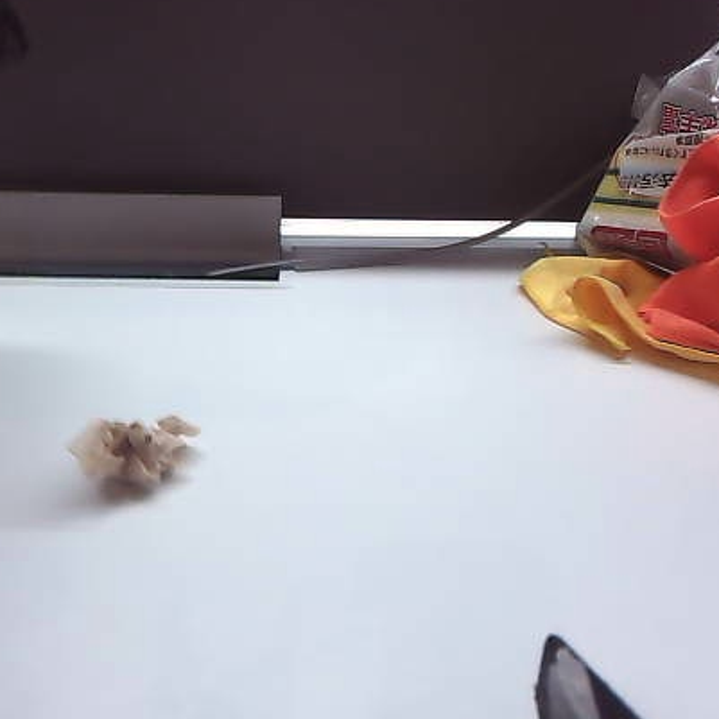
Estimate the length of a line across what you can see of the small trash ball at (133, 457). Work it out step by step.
True size ≈ 3.2 cm
Edge pixels: (133, 423), (134, 485)
Size in the image = √((134 - 133)² + (485 - 423)²) = 62 px
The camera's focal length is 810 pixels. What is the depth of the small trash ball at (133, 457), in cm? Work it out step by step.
Distance = focal length · true size / size in the image = 810 · 3.2 / 62 = 41.8 cm
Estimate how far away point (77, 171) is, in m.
0.809
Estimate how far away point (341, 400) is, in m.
0.519
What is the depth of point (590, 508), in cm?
41.9
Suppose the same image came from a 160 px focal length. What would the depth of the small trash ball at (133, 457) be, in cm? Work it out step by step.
Distance = focal length · true size / size in the image = 160 · 3.2 / 62 = 8.3 cm
